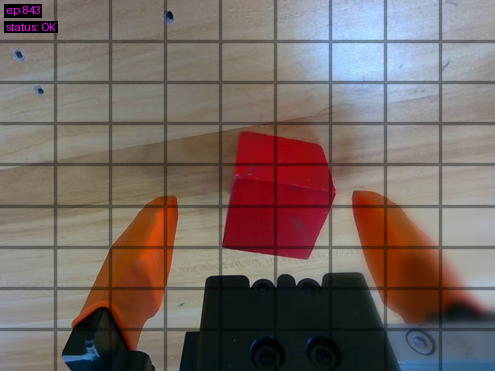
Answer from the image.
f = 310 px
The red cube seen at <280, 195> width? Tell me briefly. About 4.0 centimeters.
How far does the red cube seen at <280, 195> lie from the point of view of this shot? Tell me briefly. It's 11.9 centimeters away.
